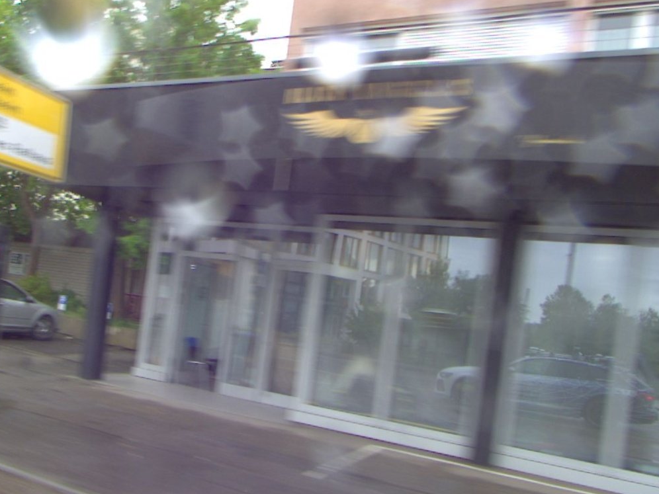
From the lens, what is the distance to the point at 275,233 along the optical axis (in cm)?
1096

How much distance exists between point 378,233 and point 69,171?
175 inches

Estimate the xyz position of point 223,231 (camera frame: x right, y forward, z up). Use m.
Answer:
(-1.84, 11.27, 0.27)

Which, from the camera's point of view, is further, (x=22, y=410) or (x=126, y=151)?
(x=126, y=151)

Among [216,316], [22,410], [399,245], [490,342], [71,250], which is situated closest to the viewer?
[22,410]

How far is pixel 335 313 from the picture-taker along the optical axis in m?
9.39

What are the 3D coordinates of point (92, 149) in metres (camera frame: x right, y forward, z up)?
(-3.39, 9.16, 1.37)

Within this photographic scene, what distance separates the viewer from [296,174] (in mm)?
8169

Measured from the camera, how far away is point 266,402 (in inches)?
418

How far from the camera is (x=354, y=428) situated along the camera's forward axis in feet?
28.9

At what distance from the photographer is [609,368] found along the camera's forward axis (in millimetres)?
8032

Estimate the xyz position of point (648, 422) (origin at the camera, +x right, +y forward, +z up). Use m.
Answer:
(3.54, 7.93, -1.94)

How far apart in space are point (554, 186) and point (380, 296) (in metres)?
2.76

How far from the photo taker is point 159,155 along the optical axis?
1008cm

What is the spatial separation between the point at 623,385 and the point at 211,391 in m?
6.27

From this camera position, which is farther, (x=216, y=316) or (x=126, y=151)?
(x=216, y=316)

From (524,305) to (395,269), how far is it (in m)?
1.60

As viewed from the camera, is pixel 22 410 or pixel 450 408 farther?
pixel 450 408

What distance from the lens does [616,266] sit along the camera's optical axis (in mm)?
8224

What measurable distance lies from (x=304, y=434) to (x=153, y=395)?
2845 mm

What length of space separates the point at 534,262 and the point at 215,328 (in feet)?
24.9

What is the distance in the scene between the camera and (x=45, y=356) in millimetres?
12698

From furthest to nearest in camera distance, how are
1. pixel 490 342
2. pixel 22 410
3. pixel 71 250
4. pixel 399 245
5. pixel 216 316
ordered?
pixel 71 250, pixel 216 316, pixel 399 245, pixel 490 342, pixel 22 410
